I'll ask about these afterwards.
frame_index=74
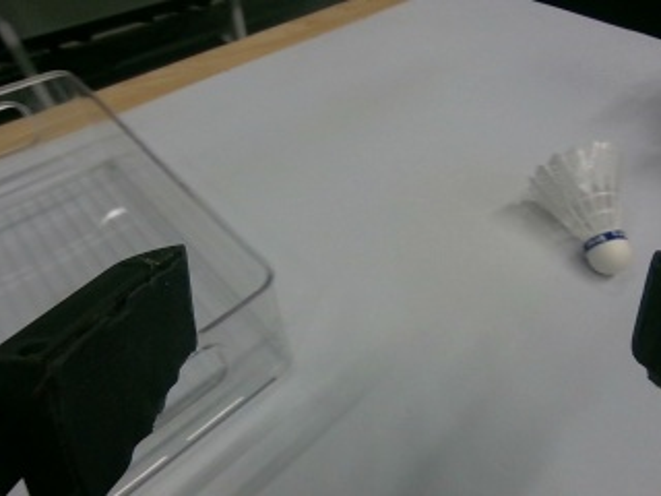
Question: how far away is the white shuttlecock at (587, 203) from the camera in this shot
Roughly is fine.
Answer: The camera is 0.27 metres from the white shuttlecock at (587, 203).

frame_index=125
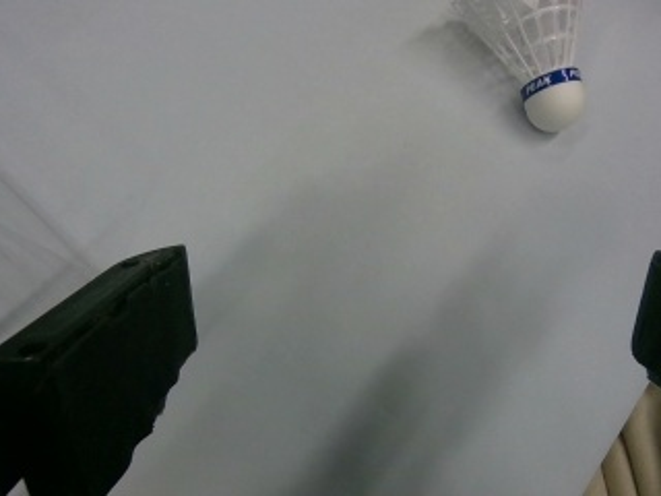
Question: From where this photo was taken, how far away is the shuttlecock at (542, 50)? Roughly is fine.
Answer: It's about 0.19 metres away.

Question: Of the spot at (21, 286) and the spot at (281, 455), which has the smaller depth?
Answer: Looks like the spot at (281, 455).

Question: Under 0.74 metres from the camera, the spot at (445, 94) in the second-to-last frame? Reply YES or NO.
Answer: YES

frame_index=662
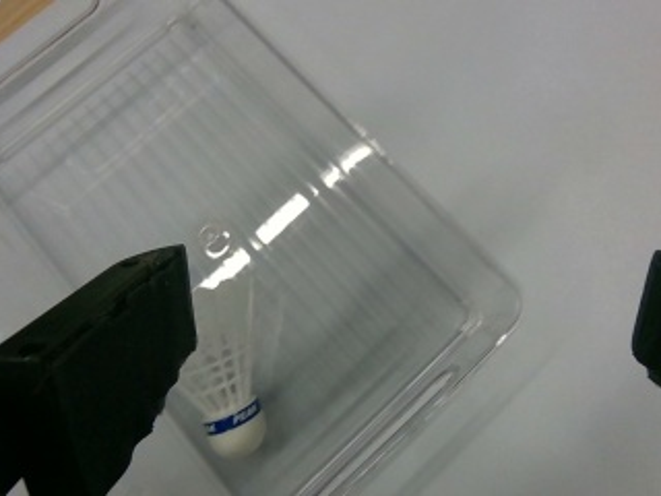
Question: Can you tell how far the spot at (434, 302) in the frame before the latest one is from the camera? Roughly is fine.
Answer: That's 0.18 metres.

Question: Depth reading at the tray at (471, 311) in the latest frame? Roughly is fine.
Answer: I'd say 0.22 metres.

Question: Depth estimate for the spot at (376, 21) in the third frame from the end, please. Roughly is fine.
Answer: That's 0.55 metres.

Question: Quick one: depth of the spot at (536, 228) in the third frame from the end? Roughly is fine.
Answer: 0.31 metres, roughly.

